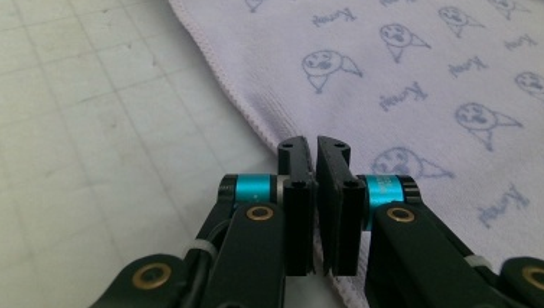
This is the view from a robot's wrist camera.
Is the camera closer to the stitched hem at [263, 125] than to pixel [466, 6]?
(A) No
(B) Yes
B
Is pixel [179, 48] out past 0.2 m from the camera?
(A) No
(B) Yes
A
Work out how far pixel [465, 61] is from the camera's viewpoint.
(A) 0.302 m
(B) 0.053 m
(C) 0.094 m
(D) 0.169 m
D
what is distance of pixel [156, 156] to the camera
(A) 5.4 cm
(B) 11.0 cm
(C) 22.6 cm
B
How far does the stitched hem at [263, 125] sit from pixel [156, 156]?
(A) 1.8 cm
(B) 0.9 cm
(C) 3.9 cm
C
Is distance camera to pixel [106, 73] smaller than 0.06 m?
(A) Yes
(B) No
B
